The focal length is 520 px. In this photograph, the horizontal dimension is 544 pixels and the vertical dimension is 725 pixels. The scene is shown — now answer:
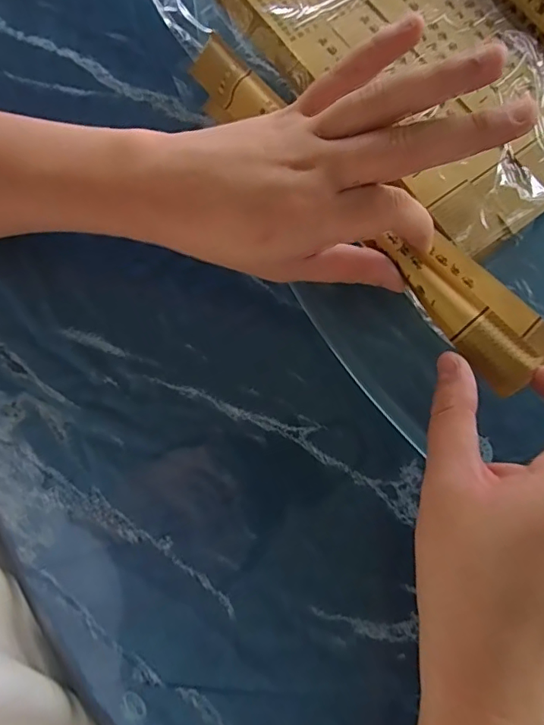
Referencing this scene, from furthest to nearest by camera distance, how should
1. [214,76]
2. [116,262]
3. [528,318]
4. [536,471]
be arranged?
[116,262] → [214,76] → [528,318] → [536,471]

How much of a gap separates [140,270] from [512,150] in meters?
0.234

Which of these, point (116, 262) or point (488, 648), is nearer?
point (488, 648)

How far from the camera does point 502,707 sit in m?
0.211

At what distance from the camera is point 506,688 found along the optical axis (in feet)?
0.696

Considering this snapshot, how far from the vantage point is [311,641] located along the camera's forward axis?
30.2 centimetres

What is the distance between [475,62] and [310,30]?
15.0 centimetres

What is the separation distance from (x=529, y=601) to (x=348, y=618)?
125mm

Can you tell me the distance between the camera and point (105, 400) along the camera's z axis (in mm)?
324

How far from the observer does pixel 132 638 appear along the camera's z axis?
30.6 centimetres

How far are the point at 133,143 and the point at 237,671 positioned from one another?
0.922 ft

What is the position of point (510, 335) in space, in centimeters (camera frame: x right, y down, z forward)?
(11.4, -1.4, 24.4)

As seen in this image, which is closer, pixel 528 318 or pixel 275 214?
pixel 275 214

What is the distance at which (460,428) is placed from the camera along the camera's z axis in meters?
0.234

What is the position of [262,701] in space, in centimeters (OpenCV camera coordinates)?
(-0.4, 17.7, 29.9)

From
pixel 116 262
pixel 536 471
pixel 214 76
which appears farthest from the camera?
pixel 116 262

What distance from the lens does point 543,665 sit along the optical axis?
0.708 feet

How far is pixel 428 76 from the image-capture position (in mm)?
191

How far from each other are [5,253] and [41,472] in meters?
0.138

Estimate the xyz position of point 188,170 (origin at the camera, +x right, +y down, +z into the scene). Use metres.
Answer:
(-0.039, -0.090, 0.236)

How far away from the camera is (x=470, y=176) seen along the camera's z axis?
27.7 cm

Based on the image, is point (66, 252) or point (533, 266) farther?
point (66, 252)

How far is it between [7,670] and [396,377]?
0.251 m
